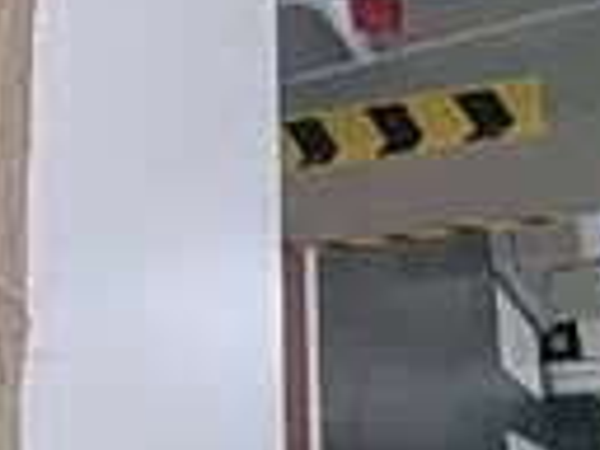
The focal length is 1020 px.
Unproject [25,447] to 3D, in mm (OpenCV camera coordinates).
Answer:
(-85, 68, 303)

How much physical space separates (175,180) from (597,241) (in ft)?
26.603

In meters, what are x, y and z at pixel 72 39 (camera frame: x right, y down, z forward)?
(-0.082, -0.066, 0.362)

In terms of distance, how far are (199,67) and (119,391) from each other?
168mm

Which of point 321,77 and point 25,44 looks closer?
point 25,44

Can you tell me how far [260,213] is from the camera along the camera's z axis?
51.3 centimetres

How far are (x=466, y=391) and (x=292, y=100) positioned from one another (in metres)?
3.527

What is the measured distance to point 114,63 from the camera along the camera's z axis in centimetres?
39.1

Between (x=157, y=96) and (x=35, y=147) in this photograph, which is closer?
(x=35, y=147)

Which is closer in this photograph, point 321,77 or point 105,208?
point 105,208

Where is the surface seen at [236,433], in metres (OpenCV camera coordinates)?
(-0.029, 0.094, 0.454)

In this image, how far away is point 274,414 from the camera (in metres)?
0.502

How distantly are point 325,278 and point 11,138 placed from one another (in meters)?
3.210

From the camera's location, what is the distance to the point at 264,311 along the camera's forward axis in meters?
0.506

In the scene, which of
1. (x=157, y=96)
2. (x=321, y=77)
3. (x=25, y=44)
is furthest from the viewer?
(x=321, y=77)

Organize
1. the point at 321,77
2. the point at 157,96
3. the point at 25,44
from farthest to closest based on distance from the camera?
the point at 321,77, the point at 157,96, the point at 25,44

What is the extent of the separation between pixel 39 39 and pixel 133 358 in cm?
12.1

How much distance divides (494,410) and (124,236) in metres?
6.062

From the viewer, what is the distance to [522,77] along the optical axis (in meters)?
2.154

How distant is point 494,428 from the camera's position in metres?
6.139

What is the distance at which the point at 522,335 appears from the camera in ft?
24.828

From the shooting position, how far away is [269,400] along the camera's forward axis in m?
0.495

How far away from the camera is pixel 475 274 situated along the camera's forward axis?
20.145ft
